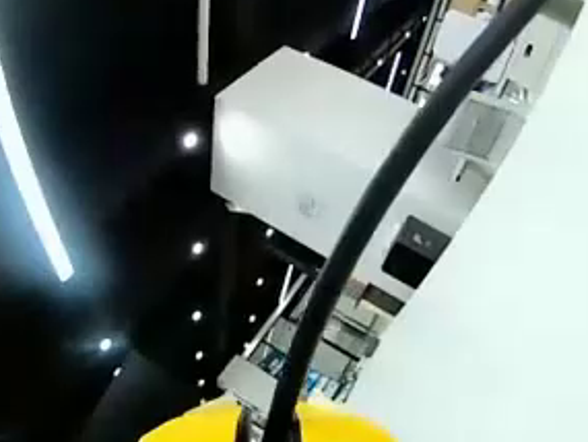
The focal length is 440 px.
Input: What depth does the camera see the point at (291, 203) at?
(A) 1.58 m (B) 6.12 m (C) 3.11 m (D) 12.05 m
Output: (C) 3.11 m
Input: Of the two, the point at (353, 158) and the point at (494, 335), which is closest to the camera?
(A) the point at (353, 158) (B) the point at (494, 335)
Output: (B) the point at (494, 335)
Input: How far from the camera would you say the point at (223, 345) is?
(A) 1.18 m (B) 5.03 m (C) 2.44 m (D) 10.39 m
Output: (B) 5.03 m
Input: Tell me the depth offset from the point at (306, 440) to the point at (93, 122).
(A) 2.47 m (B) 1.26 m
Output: (A) 2.47 m
